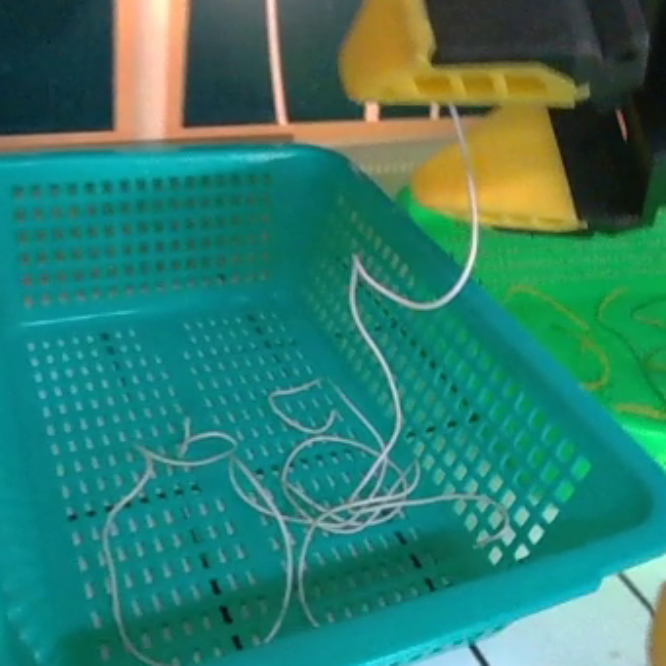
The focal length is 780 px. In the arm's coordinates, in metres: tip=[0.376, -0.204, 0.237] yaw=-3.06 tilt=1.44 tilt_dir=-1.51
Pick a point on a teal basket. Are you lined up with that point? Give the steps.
Teal basket: at (120, 297)
Spot straight below the gripper: below the picture
Gap right in the picture ≈ -0.093 m
Gap up in the picture ≈ 0.372 m
Picture right, in the arm's axes = (cos(yaw), sin(yaw)) = (cos(-3.06), sin(-3.06)) = (-0.997, -0.082)
Picture up, in the arm's axes = (-sin(yaw), cos(yaw)) = (0.082, -0.997)
Move = gap right · picture right + gap up · picture up = -0.093 · (-0.997, -0.082) + 0.372 · (0.082, -0.997) = (0.123, -0.363) m
Goal = tip + move = (0.376, -0.204) + (0.123, -0.363) = (0.499, -0.567) m
Distance to move = √(0.123² + (-0.363)²) = 0.383 m
Lined up (within 0.02 m)? 0.383 ≥ 0.02, so no
